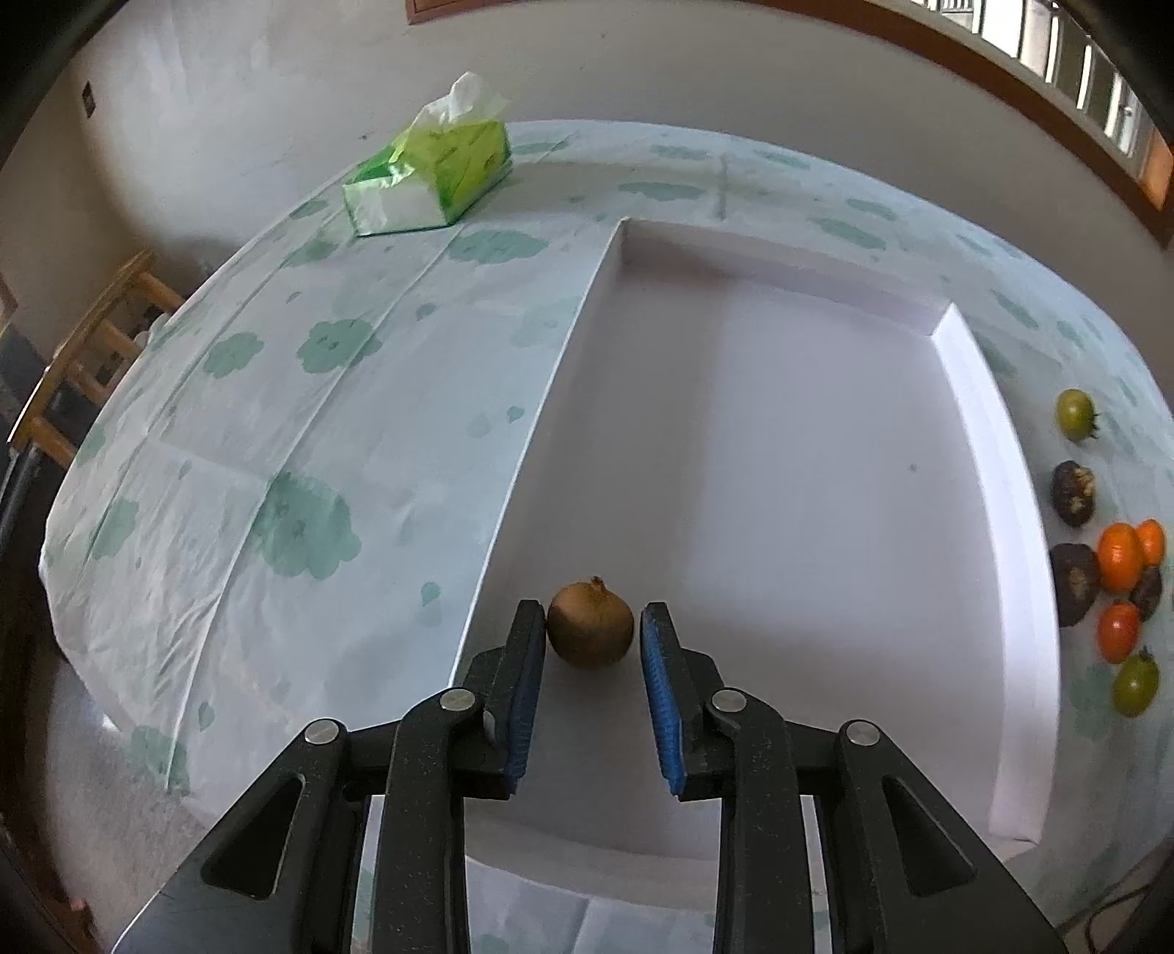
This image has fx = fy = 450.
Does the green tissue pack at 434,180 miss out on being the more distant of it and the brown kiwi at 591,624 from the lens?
No.

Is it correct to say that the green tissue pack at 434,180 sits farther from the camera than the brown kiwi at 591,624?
Yes.

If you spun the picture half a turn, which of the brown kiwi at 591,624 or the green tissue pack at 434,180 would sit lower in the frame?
The green tissue pack.

